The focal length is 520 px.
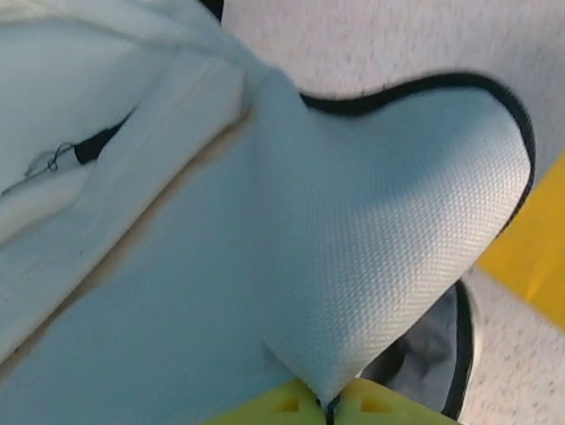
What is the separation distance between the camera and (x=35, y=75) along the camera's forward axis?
1.176 feet

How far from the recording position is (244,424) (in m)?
0.074

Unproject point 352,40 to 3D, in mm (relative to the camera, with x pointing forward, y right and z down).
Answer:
(431, 59, -144)

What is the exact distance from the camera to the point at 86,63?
36.3 centimetres

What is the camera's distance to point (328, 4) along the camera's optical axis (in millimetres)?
439

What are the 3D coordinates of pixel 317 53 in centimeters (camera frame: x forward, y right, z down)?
(42.4, 2.9, -13.0)

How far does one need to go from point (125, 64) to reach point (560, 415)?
0.398 m

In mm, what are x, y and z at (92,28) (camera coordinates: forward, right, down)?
(369, -131, -127)

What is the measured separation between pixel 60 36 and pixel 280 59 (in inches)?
6.27

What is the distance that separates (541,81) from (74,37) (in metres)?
0.380

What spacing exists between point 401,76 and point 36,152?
0.280 meters

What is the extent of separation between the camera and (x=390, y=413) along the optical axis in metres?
0.075

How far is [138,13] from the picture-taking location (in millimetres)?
365

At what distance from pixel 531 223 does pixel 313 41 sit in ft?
0.778

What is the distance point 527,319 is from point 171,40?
1.080 ft

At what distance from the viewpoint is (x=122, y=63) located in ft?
1.195

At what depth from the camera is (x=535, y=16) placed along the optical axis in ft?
1.515

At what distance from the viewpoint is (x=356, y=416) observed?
0.075 meters
